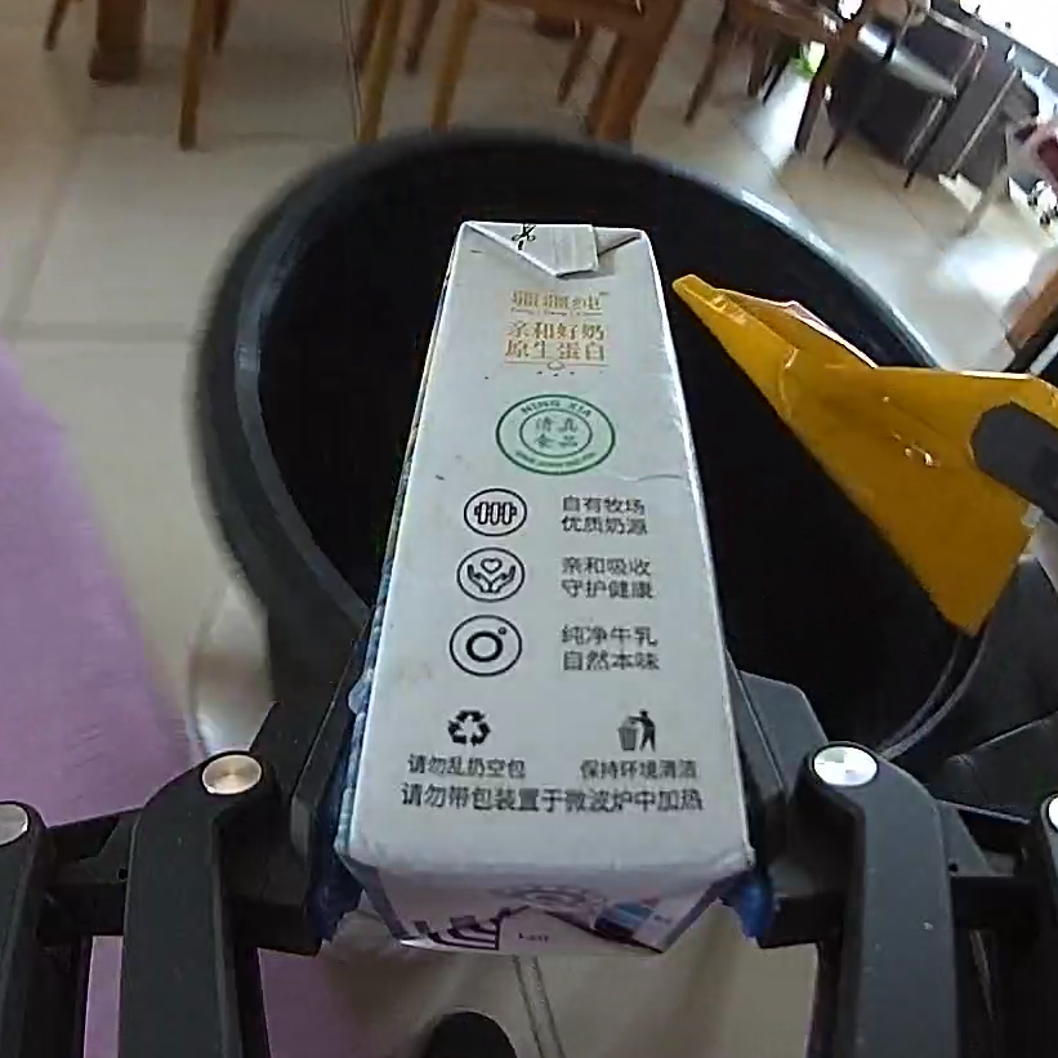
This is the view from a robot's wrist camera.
depth of the black trash bin at (324, 303) -> 22.0 centimetres
What does the tall white milk carton at (545, 785) measure across? -> 3.6 centimetres
Depth of the tall white milk carton at (545, 785) from the viewer? -> 6.8 centimetres
